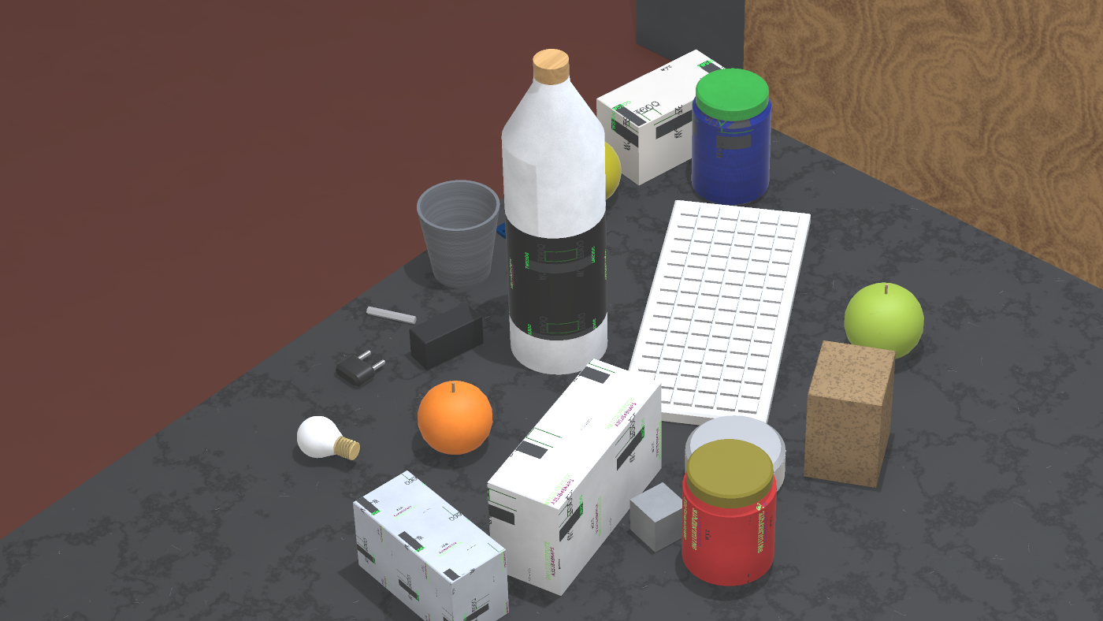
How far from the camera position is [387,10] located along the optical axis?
4306 mm

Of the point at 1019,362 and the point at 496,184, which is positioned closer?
the point at 1019,362

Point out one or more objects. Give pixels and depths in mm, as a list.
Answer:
- jar [731,137]: 2646 mm

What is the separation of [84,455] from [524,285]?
1234 millimetres

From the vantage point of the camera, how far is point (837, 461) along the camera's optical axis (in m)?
2.39

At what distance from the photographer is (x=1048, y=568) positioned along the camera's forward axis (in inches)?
91.37

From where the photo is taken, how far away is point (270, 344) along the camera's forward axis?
3.71 metres

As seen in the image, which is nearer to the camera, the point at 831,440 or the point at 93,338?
the point at 831,440

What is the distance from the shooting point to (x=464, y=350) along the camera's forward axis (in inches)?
100.22

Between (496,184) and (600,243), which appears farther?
(496,184)

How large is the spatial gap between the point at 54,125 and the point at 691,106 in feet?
5.31

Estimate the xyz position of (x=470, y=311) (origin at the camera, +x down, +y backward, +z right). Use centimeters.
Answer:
(0.1, -254.1, -7.3)

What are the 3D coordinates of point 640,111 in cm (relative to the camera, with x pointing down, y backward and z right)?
(-19.1, -270.7, 8.6)

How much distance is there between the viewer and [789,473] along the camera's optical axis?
2416 millimetres

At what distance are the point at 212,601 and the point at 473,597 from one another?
225 mm

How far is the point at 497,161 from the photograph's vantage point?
13.137 ft

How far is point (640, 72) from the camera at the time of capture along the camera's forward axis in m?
4.17

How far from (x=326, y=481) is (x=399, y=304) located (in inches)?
9.56
